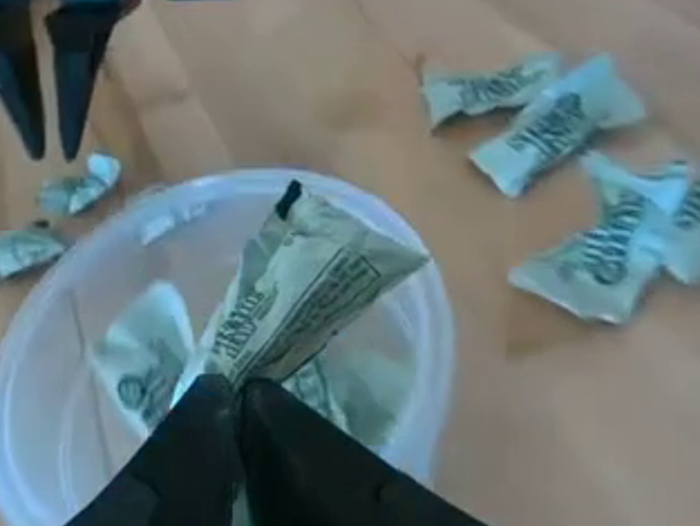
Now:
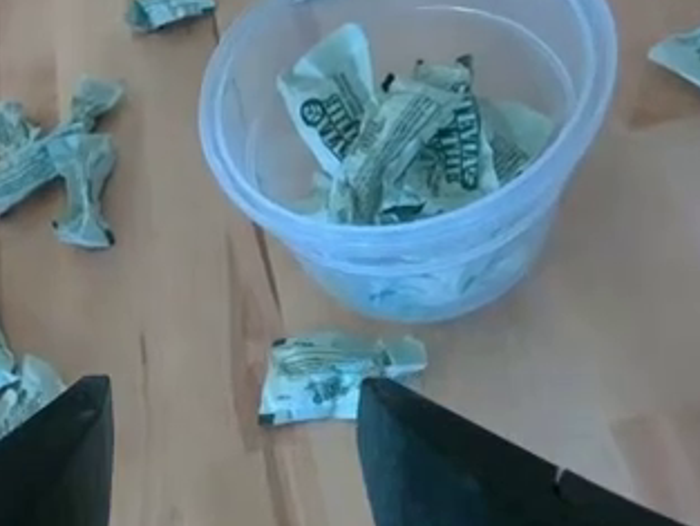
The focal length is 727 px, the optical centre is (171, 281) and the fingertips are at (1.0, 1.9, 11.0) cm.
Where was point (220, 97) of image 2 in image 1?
[13, 382]
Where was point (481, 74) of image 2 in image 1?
[319, 330]
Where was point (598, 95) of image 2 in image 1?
[439, 340]
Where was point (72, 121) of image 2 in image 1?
out of view
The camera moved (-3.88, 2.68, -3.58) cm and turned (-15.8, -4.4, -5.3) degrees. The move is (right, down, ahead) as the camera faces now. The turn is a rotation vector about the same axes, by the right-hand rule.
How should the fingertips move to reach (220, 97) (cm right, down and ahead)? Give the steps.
In image 1: (13, 382)
Lens distortion: small
Without the rotation = (13, 382) rotated by (15.8, 4.4, 5.3) degrees = (71, 168)
Shift in x = 71 - 220 = -149 px
Pixels from centre = 71 - 171 = -100 px
Depth = (focal length * move right - pixels from centre * move ahead) / shift = (727 * (-3.88) - (-100) * (-3.58)) / (-149) = (-2820.76 - 358) / (-149) = -3178.76 / (-149) = 21.3 cm
Right of the camera = (x - centre x) * depth / focal length = (220 - 171) * 21.3 / 727 = 1.4 cm
Down from the camera = (y - centre y) * depth / focal length = (97 - 281) * 21.3 / 727 = -5.4 cm
Offset = (right, down, depth) - fingertips = (1.4, -5.4, 21.3) - (1.0, 1.9, 11.0) = (0.4, -7.3, 10.3) cm
Would closing now pinch that exact spot? no
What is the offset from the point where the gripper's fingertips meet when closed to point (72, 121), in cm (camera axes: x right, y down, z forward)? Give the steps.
In image 1: out of view, so can't triangulate
Estimated depth: about 34.6 cm
Right of the camera = (x - centre x) * depth / focal length = (72 - 171) * 34.6 / 727 = -4.7 cm
Down from the camera = (y - centre y) * depth / focal length = (121 - 281) * 34.6 / 727 = -7.6 cm
Offset = (right, down, depth) - fingertips = (-4.7, -7.6, 34.6) - (1.0, 1.9, 11.0) = (-5.7, -9.5, 23.6) cm
Would closing now pinch that exact spot? no
